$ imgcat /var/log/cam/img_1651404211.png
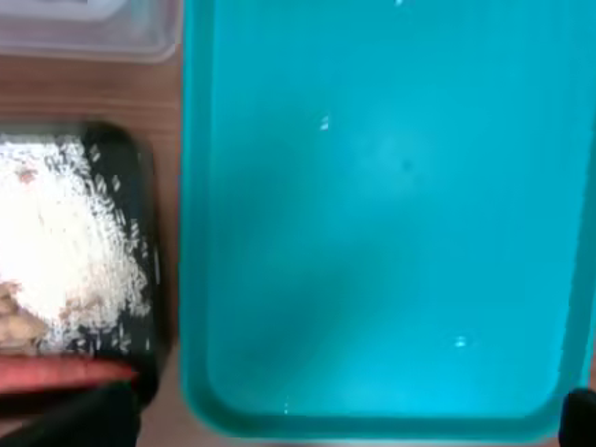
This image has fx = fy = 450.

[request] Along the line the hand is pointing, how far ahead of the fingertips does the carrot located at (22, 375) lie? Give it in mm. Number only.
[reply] 155
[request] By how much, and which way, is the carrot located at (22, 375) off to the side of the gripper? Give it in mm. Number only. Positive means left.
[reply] 219
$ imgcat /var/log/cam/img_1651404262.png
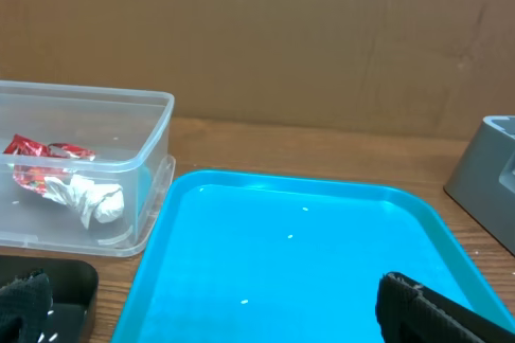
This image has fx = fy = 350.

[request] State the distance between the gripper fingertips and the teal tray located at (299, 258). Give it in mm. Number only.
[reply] 257
